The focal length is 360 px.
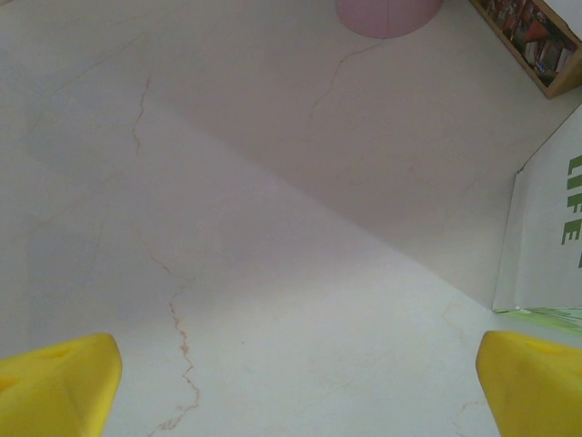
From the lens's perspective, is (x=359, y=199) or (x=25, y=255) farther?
(x=25, y=255)

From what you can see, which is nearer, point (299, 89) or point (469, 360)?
point (469, 360)

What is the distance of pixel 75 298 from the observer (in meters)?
0.33

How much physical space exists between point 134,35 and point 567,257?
45.9 cm

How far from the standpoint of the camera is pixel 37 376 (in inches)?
2.71

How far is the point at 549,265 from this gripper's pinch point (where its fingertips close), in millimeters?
152

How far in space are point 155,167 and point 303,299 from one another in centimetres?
19.6

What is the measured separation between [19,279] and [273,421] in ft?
0.93

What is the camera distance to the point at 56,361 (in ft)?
0.24

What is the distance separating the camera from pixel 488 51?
1.018 ft

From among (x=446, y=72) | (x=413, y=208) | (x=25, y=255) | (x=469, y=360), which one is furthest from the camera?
(x=25, y=255)

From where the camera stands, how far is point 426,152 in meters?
0.29

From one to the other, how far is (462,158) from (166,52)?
325mm

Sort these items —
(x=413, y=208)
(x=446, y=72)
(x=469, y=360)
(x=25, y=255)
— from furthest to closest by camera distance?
(x=25, y=255)
(x=446, y=72)
(x=413, y=208)
(x=469, y=360)

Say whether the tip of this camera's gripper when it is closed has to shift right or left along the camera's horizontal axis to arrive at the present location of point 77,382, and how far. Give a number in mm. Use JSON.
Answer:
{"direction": "left", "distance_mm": 49}

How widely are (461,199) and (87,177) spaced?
355 mm

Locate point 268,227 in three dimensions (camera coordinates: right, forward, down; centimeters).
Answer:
(-1.9, 30.6, 0.8)

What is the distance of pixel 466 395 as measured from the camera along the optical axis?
239 millimetres

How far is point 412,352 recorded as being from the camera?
25.4 centimetres

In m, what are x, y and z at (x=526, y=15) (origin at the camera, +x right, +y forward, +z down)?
(0.179, 0.270, -0.155)

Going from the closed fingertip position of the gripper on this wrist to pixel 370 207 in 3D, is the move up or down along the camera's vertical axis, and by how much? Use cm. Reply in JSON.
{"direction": "up", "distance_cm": 4.4}

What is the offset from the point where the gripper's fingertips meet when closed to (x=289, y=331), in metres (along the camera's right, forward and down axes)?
(-0.003, 0.183, 0.053)

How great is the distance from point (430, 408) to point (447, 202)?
0.490ft

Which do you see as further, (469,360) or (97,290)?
(97,290)

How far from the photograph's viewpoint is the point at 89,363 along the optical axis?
8.2 centimetres

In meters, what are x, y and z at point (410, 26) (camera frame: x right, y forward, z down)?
(0.110, 0.326, -0.176)

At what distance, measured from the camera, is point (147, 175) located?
1.147 feet
